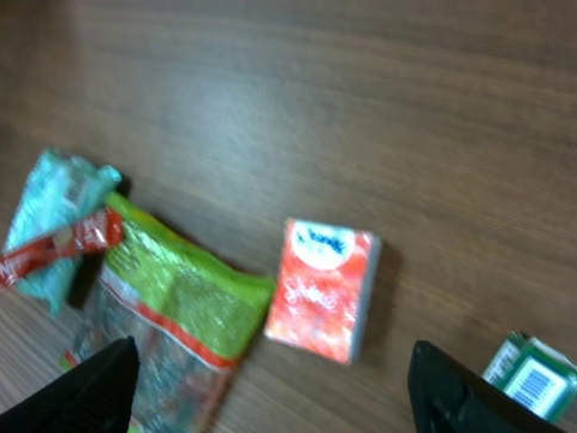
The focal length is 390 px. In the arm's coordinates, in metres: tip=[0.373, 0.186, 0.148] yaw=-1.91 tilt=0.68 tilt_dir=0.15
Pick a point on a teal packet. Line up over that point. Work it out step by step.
Teal packet: pixel (69, 185)
Spot straight below the gripper: (354, 316)
Offset right in the image: about -0.225 m
Offset up in the image: about 0.093 m
Image right, in the arm's axes = (cos(yaw), sin(yaw)) = (cos(-1.91), sin(-1.91)) = (-0.333, -0.943)
Image up, in the arm's axes = (-sin(yaw), cos(yaw)) = (0.943, -0.333)
Move = offset right * image right + offset up * image up = -0.225 * (-0.333, -0.943) + 0.093 * (0.943, -0.333) = (0.163, 0.181) m
Target = tip + move = (0.373, 0.186) + (0.163, 0.181) = (0.536, 0.367) m
Distance to move = sqrt(0.163^2 + 0.181^2) = 0.244 m
Already lined up (within 0.02 m)? 0.244 >= 0.02, so no
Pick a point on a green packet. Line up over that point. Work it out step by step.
Green packet: pixel (531, 372)
Spot straight below the gripper: (354, 316)
Offset right in the image: about 0.079 m
Offset up in the image: about -0.021 m
Image right, in the arm's axes = (cos(yaw), sin(yaw)) = (cos(-1.91), sin(-1.91)) = (-0.333, -0.943)
Image up, in the arm's axes = (-sin(yaw), cos(yaw)) = (0.943, -0.333)
Move = offset right * image right + offset up * image up = 0.079 * (-0.333, -0.943) + (-0.021) * (0.943, -0.333) = (-0.046, -0.068) m
Target = tip + move = (0.373, 0.186) + (-0.046, -0.068) = (0.327, 0.118) m
Distance to move = sqrt((-0.046)^2 + (-0.068)^2) = 0.082 m
Already lined up (within 0.02 m)? 0.082 >= 0.02, so no
